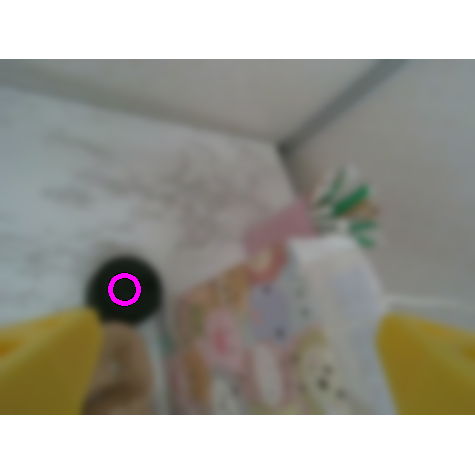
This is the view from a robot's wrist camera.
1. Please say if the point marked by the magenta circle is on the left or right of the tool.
Left
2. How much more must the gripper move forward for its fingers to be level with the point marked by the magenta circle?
~0.203 m
